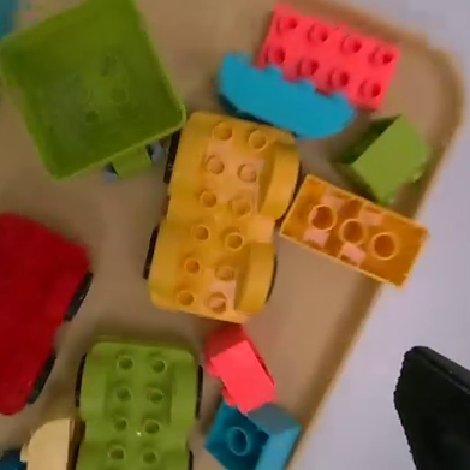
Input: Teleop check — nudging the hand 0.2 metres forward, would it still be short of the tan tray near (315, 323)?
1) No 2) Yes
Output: 1
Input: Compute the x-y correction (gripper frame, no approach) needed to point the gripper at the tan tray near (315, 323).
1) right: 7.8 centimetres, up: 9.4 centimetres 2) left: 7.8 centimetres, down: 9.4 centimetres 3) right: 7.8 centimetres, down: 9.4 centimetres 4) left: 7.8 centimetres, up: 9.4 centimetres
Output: 3
